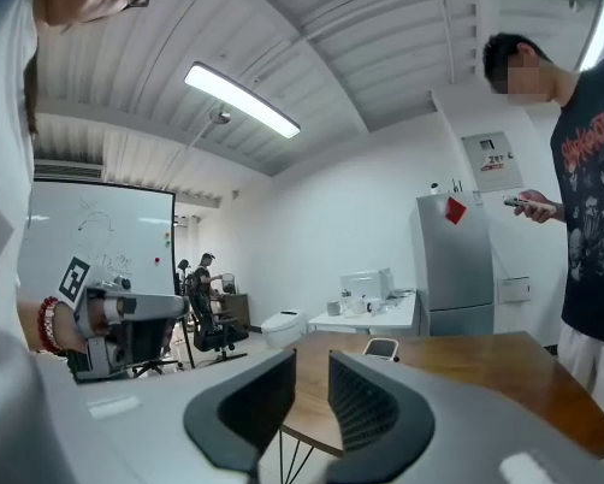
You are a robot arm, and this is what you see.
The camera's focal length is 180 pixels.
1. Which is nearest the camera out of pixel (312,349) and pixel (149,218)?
Pixel (312,349)
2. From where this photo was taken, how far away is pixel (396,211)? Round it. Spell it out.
One hundred eighty-five centimetres
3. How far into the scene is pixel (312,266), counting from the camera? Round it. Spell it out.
Two hundred forty-eight centimetres
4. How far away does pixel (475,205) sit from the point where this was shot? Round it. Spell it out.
One hundred centimetres
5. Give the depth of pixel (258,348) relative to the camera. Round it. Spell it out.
Two hundred twenty-eight centimetres
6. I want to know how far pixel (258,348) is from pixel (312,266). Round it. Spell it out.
One hundred forty-one centimetres
